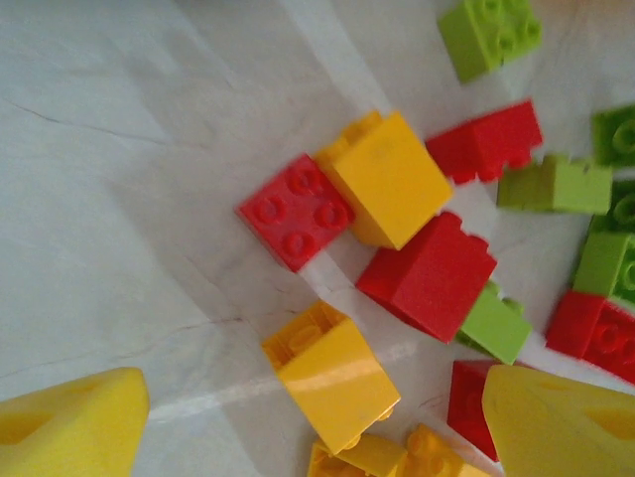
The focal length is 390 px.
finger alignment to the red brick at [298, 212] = 0.5 cm to the left, then 2.0 cm up
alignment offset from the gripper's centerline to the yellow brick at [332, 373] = 0.7 cm to the right, then 2.7 cm down
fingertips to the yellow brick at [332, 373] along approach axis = 3.2 cm
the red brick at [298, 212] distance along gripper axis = 6.1 cm
